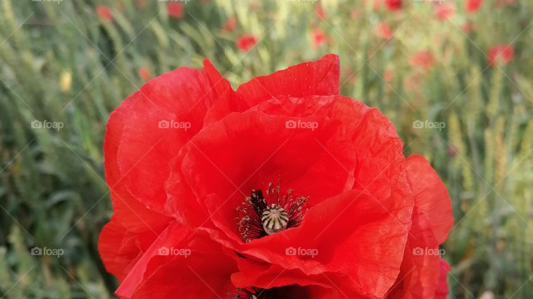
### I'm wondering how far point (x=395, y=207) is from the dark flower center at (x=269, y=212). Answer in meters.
Best guess: 0.041 meters.

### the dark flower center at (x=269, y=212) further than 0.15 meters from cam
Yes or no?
yes

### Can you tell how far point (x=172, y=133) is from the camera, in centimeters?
27.3 centimeters or so.

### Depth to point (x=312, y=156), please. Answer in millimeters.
I'd say 276 millimeters.

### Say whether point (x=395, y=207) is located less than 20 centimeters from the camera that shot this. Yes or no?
no

